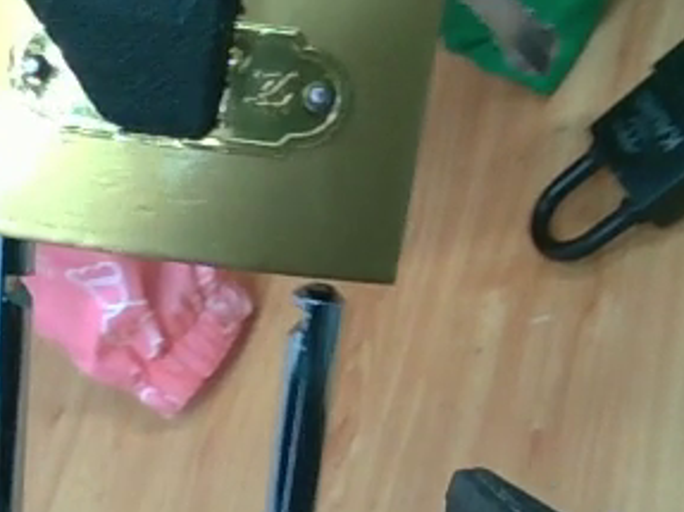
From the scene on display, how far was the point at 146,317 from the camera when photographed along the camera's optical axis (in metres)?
0.49

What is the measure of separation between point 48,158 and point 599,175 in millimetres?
341

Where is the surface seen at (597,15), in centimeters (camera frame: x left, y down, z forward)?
(-10.7, -10.2, 47.3)

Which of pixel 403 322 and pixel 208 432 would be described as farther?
pixel 208 432

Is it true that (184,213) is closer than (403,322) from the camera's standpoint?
Yes

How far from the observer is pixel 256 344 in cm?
52.8

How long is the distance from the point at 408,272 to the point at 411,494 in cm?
11.0

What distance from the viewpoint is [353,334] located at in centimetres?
48.2

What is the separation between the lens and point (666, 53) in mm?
404

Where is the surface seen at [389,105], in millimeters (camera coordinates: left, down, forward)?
(-5, -17, 119)

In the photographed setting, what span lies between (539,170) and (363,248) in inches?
13.54

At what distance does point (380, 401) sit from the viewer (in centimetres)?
44.9

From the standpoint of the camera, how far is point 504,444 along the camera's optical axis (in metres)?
0.39

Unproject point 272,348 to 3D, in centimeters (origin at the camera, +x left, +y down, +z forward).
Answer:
(3.6, 4.7, 51.7)

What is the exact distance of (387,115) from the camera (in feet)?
0.39

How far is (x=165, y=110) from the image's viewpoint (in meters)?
0.11

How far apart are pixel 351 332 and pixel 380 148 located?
0.37m

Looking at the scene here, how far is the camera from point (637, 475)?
35.2 cm

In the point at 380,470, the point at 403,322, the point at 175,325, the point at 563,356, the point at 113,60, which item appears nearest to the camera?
the point at 113,60

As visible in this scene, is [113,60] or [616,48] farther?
[616,48]

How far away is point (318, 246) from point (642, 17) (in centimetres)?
37.3

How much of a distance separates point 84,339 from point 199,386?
6.9cm

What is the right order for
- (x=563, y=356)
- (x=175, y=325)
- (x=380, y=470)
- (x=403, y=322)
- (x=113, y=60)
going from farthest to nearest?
(x=175, y=325) → (x=403, y=322) → (x=380, y=470) → (x=563, y=356) → (x=113, y=60)
